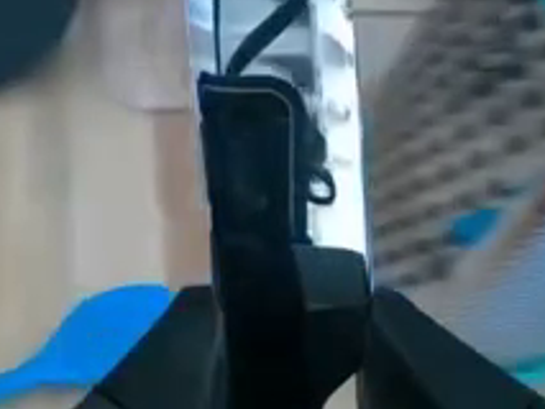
I want the one farther from the camera, the spot at (x=443, y=226) or the spot at (x=229, y=277).
Answer:
the spot at (x=443, y=226)
please estimate depth for the spot at (x=454, y=400)
Answer:
0.073 m
Tell me the distance from the viewpoint to the spot at (x=44, y=134).
Answer:
0.423 m
Tell me how far into the scene the spot at (x=277, y=67) sits, measured from the camera.
Answer:
0.095 m
Find the distance between the spot at (x=426, y=394) and the camera.
Answer:
0.074 m
How far back from the lens is the spot at (x=269, y=274)?
Answer:
0.094 m
